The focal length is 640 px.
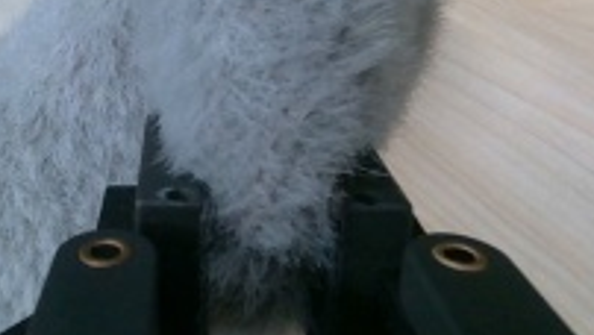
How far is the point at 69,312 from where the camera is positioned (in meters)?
0.06

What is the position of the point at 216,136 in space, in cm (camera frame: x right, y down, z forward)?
(-1.1, -0.4, 8.8)

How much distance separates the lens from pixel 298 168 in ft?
0.29

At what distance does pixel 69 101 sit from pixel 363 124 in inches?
2.17

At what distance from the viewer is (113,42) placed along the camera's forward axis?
0.11 metres

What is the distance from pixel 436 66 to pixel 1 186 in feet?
0.90

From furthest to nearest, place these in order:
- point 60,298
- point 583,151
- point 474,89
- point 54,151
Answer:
point 474,89 → point 583,151 → point 54,151 → point 60,298

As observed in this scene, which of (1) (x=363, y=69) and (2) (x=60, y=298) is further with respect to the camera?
(1) (x=363, y=69)

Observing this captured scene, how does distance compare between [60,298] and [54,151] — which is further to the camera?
[54,151]

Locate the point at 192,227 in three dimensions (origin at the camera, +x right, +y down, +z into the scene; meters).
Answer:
(-0.013, 0.007, 0.079)

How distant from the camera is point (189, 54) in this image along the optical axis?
0.09 metres

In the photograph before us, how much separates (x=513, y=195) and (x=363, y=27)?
0.24 meters

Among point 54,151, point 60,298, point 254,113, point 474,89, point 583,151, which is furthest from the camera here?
point 474,89

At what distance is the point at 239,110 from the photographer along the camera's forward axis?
3.46 inches

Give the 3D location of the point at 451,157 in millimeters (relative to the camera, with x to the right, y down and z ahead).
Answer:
(73, -6, 328)

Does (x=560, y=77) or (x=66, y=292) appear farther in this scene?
(x=560, y=77)

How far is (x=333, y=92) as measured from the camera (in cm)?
8.9

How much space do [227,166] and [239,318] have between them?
0.02 meters

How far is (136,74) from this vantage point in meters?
0.11

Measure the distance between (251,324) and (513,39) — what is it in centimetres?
28.5

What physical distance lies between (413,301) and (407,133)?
0.899 ft

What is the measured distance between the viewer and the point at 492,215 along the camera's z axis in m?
0.31

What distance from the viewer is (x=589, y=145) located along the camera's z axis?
0.31m
